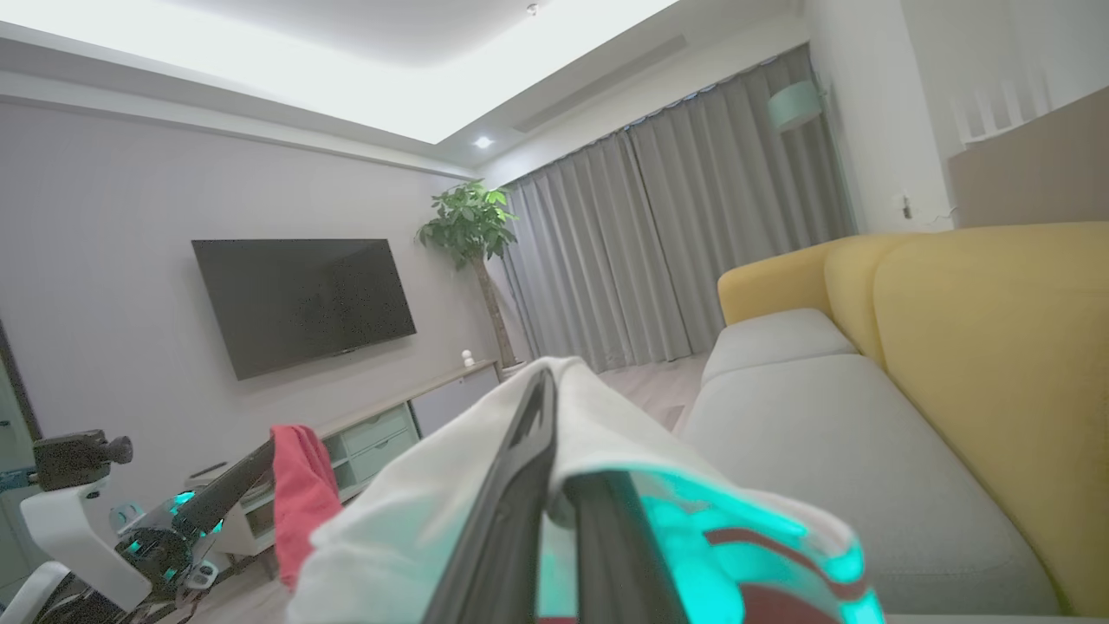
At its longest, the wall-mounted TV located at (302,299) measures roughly 1.2 meters.
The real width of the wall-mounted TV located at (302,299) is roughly 0.7 meters.
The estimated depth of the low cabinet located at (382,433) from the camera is 2.4 meters.
